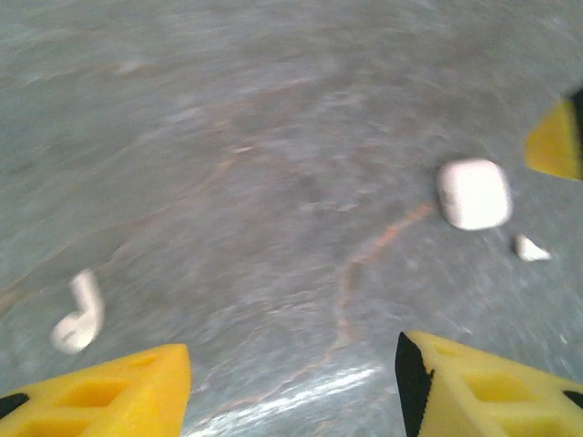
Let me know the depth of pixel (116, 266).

170mm.

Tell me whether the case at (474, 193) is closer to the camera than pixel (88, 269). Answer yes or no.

No.

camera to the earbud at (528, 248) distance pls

253mm.

